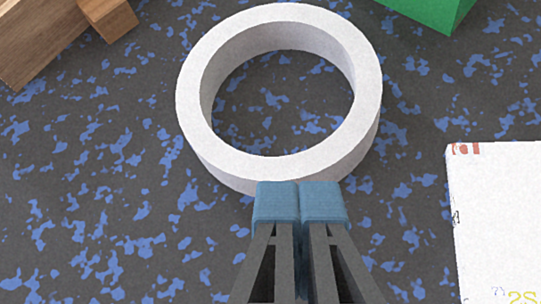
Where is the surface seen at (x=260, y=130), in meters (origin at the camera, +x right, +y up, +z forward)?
(-0.005, 0.011, 0.263)

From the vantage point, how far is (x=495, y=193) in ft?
0.729

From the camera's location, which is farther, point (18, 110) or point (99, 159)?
point (18, 110)

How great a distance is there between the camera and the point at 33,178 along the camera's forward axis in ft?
0.885

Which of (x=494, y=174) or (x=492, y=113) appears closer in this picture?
(x=494, y=174)

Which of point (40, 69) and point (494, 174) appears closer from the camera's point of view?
point (494, 174)

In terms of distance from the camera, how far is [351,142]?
226 millimetres

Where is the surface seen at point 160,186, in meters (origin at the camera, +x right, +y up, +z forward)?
(-0.055, -0.017, 0.257)

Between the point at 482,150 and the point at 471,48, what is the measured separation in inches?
2.52

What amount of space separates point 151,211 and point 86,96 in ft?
0.271

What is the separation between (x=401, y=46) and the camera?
272 mm

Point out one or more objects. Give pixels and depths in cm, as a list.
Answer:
- cube (108, 14): 28.4 cm

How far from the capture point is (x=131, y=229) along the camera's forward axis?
0.250 meters

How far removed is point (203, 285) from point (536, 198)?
151 millimetres

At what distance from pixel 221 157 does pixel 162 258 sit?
56 millimetres

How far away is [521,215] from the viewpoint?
216 mm

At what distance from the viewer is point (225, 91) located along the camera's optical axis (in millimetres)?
276

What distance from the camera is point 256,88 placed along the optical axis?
0.899 ft
